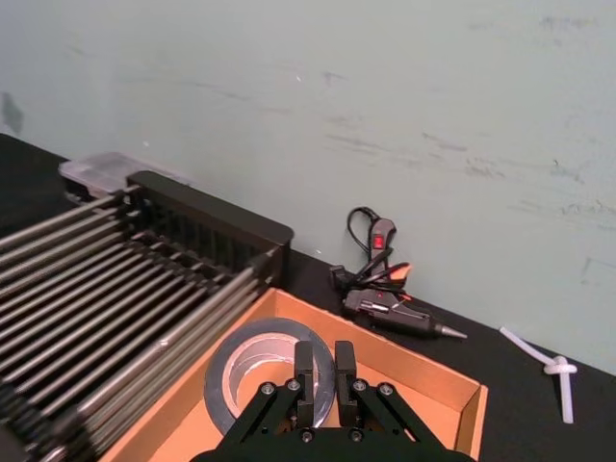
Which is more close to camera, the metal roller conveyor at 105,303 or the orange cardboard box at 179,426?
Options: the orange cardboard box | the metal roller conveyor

the orange cardboard box

